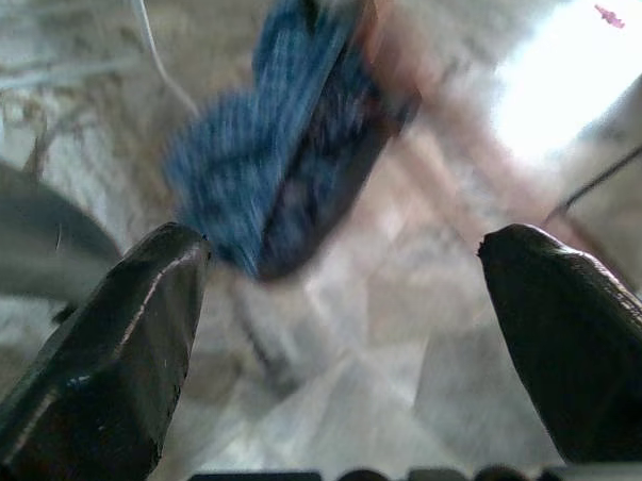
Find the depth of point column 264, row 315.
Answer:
909 mm
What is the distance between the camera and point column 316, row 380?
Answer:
875 mm
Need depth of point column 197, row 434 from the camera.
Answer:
783 mm
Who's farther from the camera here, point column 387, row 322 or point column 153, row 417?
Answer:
point column 387, row 322
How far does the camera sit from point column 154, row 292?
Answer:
71 mm
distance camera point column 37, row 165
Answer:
940 mm
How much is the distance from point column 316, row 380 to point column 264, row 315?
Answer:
168 mm
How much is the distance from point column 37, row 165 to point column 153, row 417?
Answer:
1066 mm
